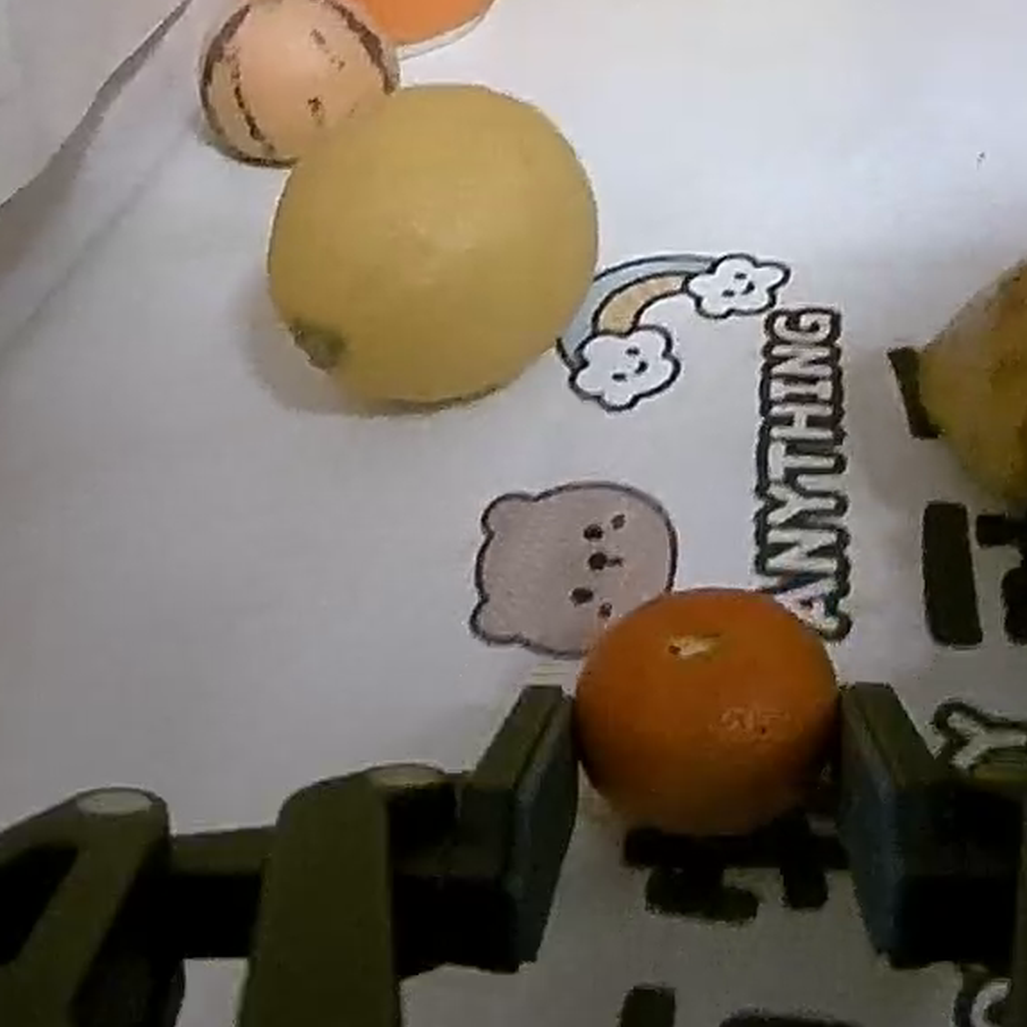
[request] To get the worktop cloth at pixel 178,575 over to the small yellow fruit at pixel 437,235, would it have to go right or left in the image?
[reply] Right
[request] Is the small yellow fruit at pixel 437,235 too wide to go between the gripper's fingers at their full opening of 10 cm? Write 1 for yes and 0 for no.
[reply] 0
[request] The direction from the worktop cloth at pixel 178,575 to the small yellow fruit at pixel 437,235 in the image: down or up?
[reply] Up
